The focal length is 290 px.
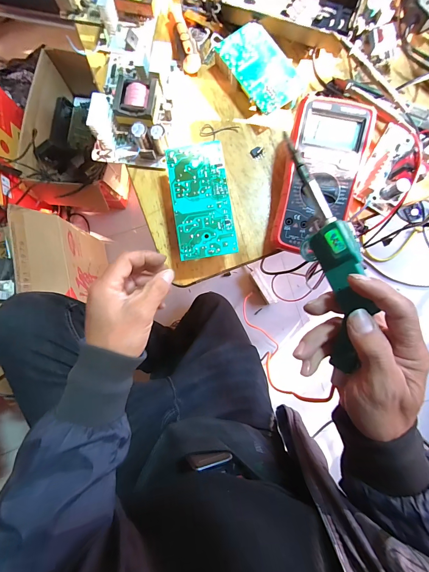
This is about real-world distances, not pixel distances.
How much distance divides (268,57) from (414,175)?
0.246m

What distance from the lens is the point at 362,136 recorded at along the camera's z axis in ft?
1.104

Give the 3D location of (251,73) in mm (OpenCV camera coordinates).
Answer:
(50, -286, 383)

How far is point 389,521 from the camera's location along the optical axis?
0.869ft

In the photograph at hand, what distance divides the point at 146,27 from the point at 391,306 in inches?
19.84

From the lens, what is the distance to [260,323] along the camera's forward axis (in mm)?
939

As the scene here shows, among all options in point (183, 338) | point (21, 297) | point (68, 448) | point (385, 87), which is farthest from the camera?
point (183, 338)

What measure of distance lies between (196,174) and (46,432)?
1.041ft

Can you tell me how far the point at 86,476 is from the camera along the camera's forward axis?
25.5cm

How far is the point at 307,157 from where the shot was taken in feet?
1.121

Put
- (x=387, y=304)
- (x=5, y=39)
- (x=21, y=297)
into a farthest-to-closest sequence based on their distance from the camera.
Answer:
(x=5, y=39) → (x=21, y=297) → (x=387, y=304)

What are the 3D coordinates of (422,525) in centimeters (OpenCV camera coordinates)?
(18.0, 20.8, 24.8)

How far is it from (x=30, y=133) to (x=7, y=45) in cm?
60.0

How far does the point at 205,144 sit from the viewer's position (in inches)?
14.26

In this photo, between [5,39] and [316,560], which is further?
[5,39]

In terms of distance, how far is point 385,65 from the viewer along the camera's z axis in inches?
15.71

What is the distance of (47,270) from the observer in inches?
24.44

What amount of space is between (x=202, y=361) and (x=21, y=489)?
358 mm

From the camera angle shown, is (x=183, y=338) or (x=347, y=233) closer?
(x=347, y=233)

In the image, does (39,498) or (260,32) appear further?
(260,32)

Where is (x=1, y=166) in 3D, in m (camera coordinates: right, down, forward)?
(-0.560, -0.314, 0.749)

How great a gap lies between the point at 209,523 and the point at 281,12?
62.7 centimetres

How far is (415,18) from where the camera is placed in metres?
0.384
